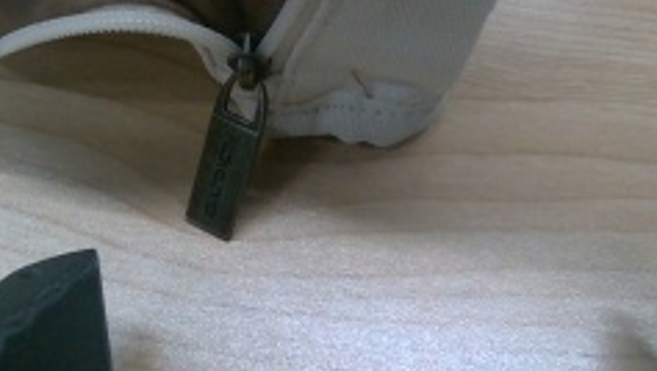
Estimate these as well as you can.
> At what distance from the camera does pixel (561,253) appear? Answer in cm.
10.7 cm from the camera.
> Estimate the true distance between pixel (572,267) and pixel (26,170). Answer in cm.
Approximately 10.4 cm.
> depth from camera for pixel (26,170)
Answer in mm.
Pixel (26,170) sits about 118 mm away.
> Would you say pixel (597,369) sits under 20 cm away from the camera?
yes
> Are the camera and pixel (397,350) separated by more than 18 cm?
no
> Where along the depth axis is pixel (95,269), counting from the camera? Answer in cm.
The depth is 8.0 cm.
